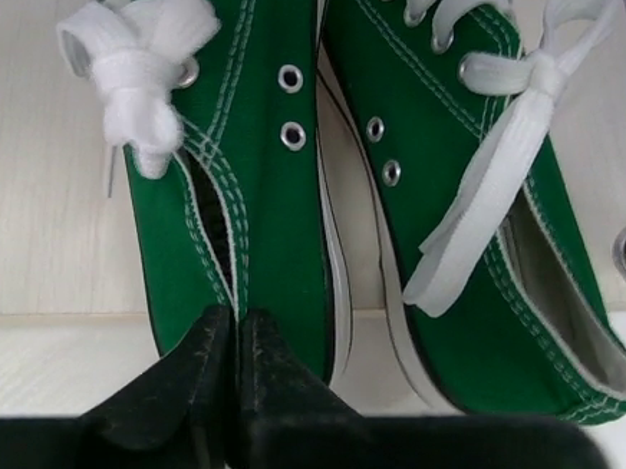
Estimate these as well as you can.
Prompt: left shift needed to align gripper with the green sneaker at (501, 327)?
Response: No.

